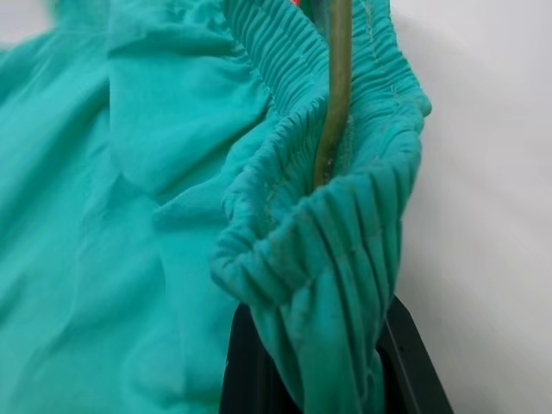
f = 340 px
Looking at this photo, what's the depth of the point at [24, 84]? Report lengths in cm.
18.3 cm
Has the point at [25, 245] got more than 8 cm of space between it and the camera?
Yes
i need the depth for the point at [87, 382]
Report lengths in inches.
4.9 in
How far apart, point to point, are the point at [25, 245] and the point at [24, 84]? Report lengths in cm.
9.4 cm
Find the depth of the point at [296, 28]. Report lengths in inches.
4.2 in
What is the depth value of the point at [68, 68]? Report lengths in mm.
172 mm
